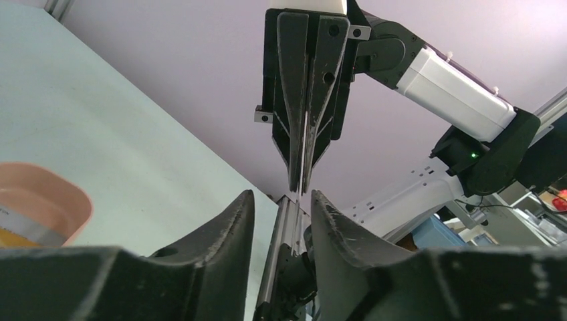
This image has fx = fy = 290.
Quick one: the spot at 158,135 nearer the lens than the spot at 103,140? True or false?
false
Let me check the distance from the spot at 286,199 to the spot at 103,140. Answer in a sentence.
Taking depth into account, the spot at 286,199 and the spot at 103,140 are 18.3 inches apart.
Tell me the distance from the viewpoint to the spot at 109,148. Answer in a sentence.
The distance from the camera to the spot at 109,148 is 18.2 inches.
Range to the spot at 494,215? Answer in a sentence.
From where the picture was taken, the spot at 494,215 is about 34.4 inches away.
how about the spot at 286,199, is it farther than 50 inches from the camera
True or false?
false
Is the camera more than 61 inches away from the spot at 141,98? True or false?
false
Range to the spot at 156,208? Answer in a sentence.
The camera sees the spot at 156,208 at a depth of 17.4 inches.
